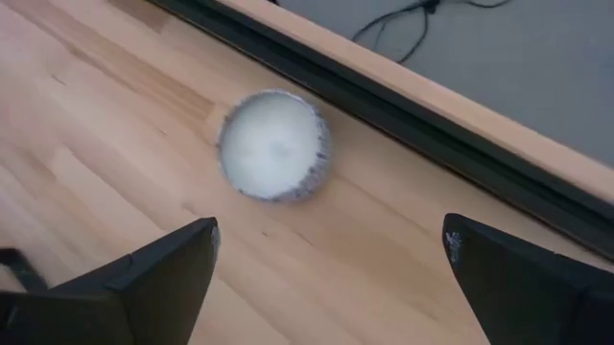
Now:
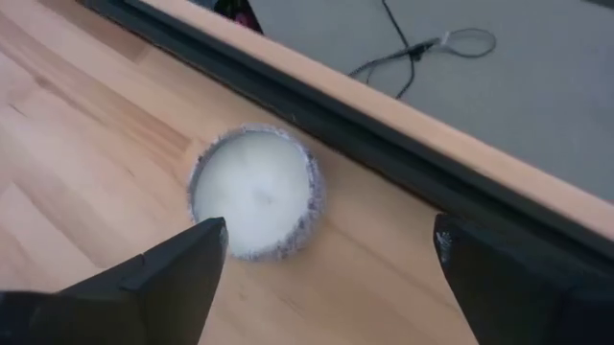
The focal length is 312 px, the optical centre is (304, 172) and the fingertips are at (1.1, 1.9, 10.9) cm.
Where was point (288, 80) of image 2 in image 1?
[298, 47]
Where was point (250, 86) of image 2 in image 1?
[266, 54]
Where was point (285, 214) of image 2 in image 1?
[298, 163]
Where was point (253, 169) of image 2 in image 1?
[271, 126]
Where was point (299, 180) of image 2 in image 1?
[309, 135]
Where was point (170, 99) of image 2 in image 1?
[192, 66]
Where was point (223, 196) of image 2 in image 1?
[246, 150]
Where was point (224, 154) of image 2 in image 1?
[246, 115]
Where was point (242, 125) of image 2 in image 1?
[260, 89]
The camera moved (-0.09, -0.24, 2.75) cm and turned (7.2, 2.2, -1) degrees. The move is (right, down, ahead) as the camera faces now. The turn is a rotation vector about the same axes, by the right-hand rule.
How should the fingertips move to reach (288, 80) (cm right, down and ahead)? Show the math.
In image 1: (298, 47)
Lens distortion: small, but there's too little parallax to triangulate reliably
Depth ≈ 16.6 cm
Right of the camera = (x − centre x) × depth / focal length = (288 − 304) × 16.6 / 312 = -0.9 cm
Down from the camera = (y − centre y) × depth / focal length = (80 − 172) × 16.6 / 312 = -4.9 cm
Offset = (right, down, depth) − fingertips = (-0.9, -4.9, 16.6) − (1.1, 1.9, 10.9) = (-2.0, -6.8, 5.7) cm
Between the fingers? no
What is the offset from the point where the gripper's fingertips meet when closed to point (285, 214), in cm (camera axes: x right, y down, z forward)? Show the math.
In image 1: (298, 163)
Lens distortion: small
Corrected for the turn = (298, 163) rotated by (-7.2, -2.2, 1) degrees = (286, 202)
Shift in y = 202 − 214 = -12 px
Pixels from centre = 202 − 172 = 30 px
Depth = (focal length × move down − pixels from centre × move ahead) / shift = (312 × (-0.24) − 30 × 2.75) / (-12) = (-74.88 − 82.5) / (-12) = -157.38 / (-12) = 13.1 cm
Right of the camera = (x − centre x) × depth / focal length = (285 − 304) × 13.1 / 312 = -0.8 cm
Down from the camera = (y − centre y) × depth / focal length = (214 − 172) × 13.1 / 312 = 1.8 cm
Offset = (right, down, depth) − fingertips = (-0.8, 1.8, 13.1) − (1.1, 1.9, 10.9) = (-1.9, -0.1, 2.2) cm
Between the fingers? no
